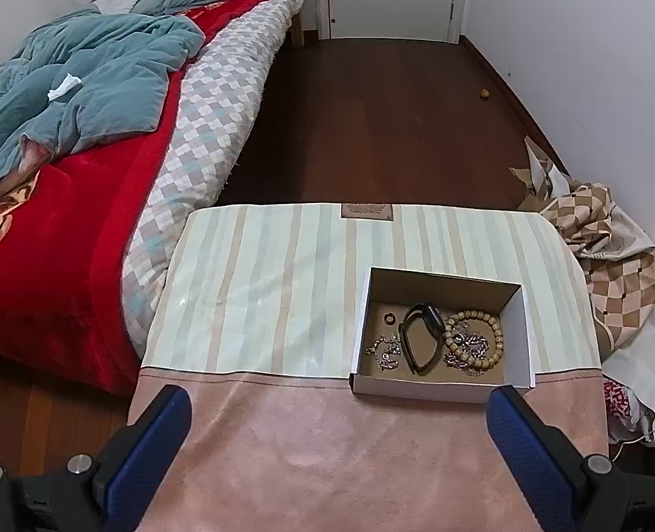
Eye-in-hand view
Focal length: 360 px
what depth is the point @ x=333, y=500 at
Report lengths in centimeters. approx. 30.0 cm
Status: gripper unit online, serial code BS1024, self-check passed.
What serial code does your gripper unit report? The gripper unit's serial code is BS1024.
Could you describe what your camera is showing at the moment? Between two blue-padded gripper fingers, an open box of jewelry and a black wristband sits on a covered surface with stripes and pink, beside a bed with red and teal bedding in a room with a dark wood floor.
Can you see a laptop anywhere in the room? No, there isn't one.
Give me the range from the camera to pixel x=183, y=127. Report lengths in centimeters. approx. 62.9 cm
Please compare pixel x=524, y=109 and pixel x=549, y=75 and say which is nearer to the camera. pixel x=549, y=75
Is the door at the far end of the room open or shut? The door looks shut.
What is the range offset of the striped cloth @ x=275, y=283 behind the open white cardboard box @ x=520, y=332 (centimeters)? approx. 11.1 cm
